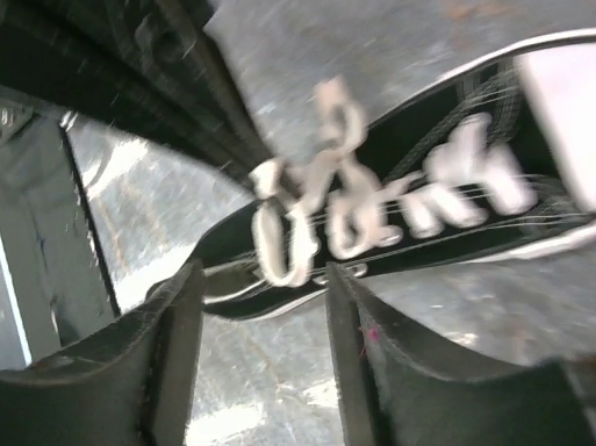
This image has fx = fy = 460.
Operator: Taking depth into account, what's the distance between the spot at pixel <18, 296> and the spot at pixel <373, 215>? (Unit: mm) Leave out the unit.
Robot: 368
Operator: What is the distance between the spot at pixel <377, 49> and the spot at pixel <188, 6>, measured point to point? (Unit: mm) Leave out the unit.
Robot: 124
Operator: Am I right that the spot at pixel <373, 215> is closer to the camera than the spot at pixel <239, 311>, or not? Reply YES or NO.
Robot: YES
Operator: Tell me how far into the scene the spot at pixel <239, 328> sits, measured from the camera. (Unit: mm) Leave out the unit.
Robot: 295
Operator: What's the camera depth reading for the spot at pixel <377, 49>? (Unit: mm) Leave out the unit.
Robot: 253
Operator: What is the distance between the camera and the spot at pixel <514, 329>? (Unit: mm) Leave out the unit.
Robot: 224
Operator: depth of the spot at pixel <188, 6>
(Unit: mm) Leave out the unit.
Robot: 163
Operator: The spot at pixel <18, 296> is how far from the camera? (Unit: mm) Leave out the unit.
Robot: 402
